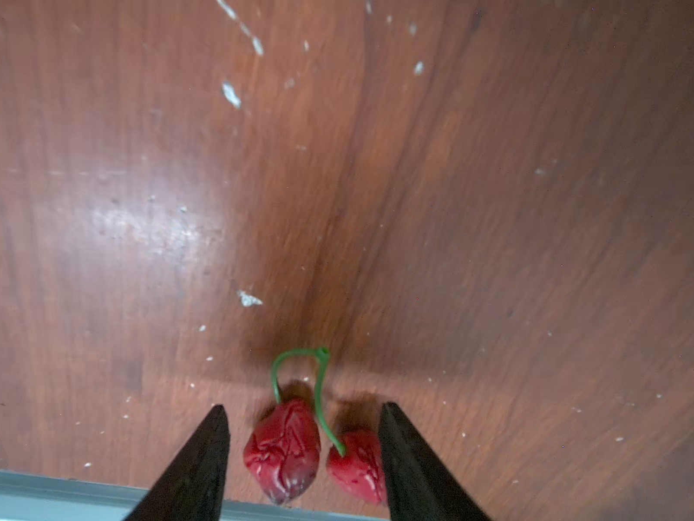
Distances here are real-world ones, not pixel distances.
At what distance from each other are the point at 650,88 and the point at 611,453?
147 millimetres

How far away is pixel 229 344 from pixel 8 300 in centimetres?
7.1

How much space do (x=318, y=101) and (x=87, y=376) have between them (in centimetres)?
11.8

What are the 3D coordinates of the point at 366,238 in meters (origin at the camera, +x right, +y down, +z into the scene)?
(0.005, -0.007, 0.091)

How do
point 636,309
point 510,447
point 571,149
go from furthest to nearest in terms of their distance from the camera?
point 510,447
point 636,309
point 571,149

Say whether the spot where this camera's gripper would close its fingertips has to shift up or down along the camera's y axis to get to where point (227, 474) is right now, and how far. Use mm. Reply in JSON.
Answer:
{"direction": "down", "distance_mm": 41}

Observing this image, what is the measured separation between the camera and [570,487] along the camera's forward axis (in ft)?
0.530

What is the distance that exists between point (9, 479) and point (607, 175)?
0.906 feet

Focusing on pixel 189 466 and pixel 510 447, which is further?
pixel 510 447

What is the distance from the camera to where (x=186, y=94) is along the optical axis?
6.7cm

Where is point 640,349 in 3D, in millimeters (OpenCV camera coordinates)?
(109, 31, 128)

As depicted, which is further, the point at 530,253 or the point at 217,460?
the point at 530,253

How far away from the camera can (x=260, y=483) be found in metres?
0.100

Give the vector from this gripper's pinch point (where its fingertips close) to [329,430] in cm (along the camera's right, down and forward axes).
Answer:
(0.7, 1.2, 1.8)

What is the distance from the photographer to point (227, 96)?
69 millimetres

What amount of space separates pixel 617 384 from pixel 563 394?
2.1 cm

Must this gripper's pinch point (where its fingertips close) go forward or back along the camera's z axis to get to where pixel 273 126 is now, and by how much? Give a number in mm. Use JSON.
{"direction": "back", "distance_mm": 20}

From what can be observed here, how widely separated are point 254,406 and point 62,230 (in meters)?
0.085

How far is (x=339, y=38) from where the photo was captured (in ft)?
0.226

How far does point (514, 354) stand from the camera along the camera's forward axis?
120mm

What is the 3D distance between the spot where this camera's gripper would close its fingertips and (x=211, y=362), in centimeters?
3.8

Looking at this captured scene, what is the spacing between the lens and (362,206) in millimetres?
87

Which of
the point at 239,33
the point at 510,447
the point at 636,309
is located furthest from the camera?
the point at 510,447

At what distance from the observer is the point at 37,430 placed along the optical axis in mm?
101

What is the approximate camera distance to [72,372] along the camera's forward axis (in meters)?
0.093

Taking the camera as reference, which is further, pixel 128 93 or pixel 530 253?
pixel 530 253

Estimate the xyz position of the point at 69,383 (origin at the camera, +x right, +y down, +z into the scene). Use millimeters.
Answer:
(-102, 43, 95)
